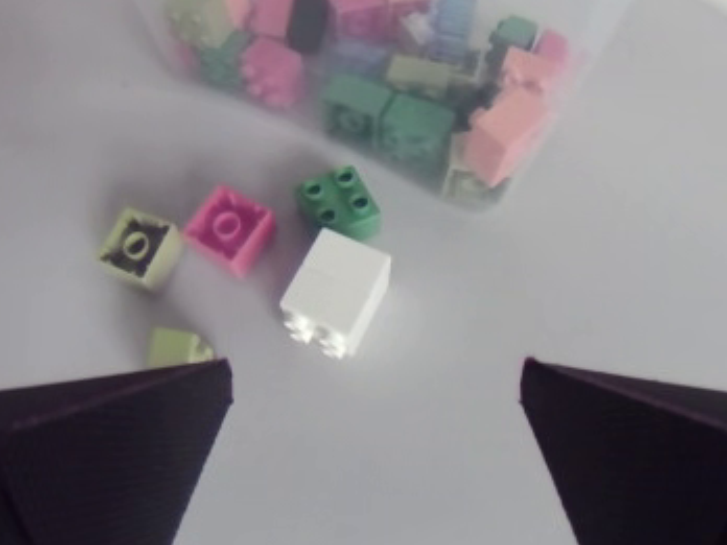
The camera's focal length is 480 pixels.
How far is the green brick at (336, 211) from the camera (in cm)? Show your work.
True size ≈ 3.1 cm
Endpoints: (311, 224), (371, 194)
Apparent size = sqrt((371 - 311)^2 + (224 - 194)^2) = 67 px
Distance = focal length * true size / apparent size = 480 * 3.1 / 67 = 22.2 cm
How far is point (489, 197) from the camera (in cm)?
22.4
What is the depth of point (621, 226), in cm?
24.0
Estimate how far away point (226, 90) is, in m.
0.268
